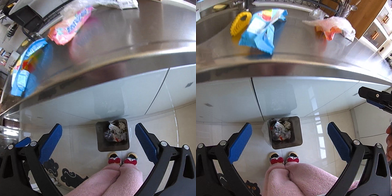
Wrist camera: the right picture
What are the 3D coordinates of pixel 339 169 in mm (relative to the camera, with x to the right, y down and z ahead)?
(589, 900, 795)

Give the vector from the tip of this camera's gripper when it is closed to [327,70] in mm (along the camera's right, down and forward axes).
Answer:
(70, -86, 36)

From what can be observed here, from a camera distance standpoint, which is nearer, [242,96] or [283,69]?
[283,69]

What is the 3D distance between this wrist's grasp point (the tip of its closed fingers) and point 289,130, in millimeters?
599

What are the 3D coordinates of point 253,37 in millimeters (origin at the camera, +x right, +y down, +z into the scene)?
(-56, -85, 102)

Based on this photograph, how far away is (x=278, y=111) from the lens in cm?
49.9

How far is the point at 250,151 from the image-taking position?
677 millimetres

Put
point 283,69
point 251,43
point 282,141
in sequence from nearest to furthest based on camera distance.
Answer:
point 251,43 < point 283,69 < point 282,141

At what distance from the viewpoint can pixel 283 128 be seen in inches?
26.48

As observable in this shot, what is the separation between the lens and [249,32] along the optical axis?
0.321 ft

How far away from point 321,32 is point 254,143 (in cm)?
89.6

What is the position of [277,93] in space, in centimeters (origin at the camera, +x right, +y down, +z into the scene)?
(-4.9, -1.4, 27.7)

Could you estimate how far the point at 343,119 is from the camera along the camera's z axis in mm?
1066

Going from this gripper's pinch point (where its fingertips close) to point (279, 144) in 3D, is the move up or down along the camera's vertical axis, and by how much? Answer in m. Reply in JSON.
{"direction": "down", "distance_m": 0.275}

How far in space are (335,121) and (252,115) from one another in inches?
36.51

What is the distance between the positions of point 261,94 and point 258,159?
0.74 meters

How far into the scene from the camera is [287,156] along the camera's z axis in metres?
0.75

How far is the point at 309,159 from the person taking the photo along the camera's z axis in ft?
2.57

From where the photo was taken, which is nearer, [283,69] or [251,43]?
[251,43]

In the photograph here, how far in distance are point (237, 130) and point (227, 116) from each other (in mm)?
328

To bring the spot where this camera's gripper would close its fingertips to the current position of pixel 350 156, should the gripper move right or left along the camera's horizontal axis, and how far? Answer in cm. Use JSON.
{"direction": "right", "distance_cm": 5.0}

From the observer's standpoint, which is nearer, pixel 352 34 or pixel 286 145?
pixel 352 34

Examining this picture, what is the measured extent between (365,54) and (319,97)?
286 millimetres

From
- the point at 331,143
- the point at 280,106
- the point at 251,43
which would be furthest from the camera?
the point at 331,143

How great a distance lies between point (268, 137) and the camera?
1.903 ft

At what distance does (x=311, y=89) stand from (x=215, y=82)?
27.4 cm

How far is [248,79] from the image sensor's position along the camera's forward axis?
0.18 m
